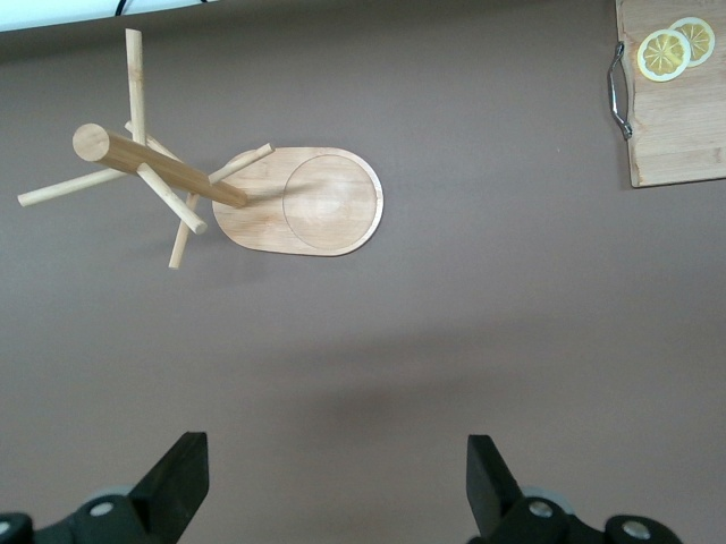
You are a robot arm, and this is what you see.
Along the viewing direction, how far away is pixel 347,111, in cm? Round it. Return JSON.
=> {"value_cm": 56}
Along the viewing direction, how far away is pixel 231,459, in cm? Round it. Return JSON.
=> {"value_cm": 59}
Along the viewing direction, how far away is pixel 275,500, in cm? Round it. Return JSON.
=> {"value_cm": 59}
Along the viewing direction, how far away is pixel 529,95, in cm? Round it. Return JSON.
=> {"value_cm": 55}
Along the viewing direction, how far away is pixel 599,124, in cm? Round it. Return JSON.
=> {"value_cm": 55}
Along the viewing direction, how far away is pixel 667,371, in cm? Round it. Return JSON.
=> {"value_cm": 56}
